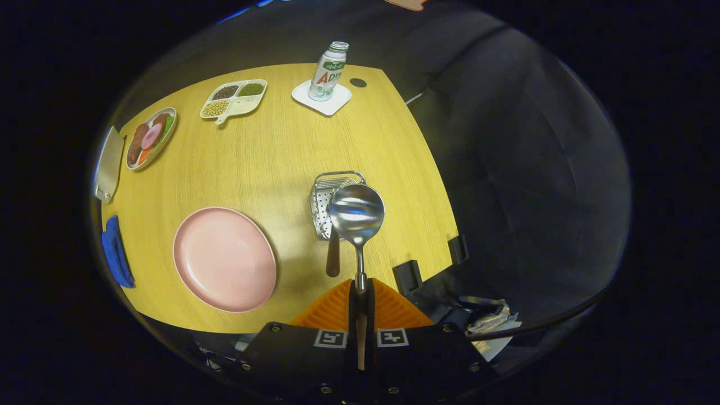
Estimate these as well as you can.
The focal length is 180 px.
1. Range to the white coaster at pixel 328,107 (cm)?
38.0 cm, roughly.
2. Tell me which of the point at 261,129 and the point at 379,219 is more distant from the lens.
The point at 261,129 is farther.
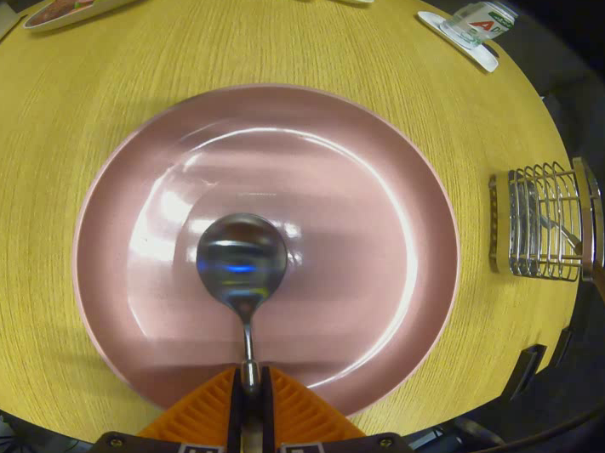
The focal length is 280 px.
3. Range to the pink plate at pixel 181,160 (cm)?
13.1 cm, roughly.
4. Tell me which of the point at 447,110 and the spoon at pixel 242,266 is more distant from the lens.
The point at 447,110 is farther.
